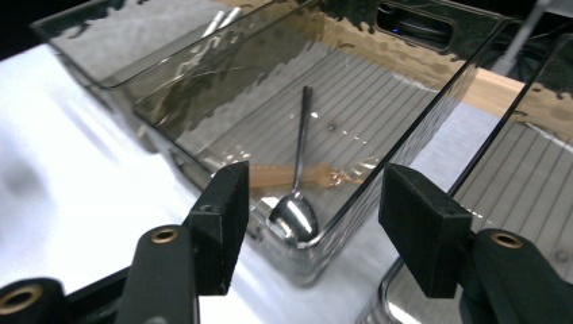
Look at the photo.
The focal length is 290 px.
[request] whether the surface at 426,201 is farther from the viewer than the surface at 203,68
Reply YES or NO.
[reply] NO
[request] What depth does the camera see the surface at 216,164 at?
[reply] roughly 258 millimeters
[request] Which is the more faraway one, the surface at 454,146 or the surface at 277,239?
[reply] the surface at 454,146
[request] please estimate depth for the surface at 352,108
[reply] roughly 288 millimeters
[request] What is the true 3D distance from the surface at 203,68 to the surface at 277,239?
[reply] roughly 149 millimeters
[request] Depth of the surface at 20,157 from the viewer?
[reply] roughly 280 millimeters
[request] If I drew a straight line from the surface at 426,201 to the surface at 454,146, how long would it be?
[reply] roughly 209 millimeters
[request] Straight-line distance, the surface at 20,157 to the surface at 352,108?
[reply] roughly 323 millimeters
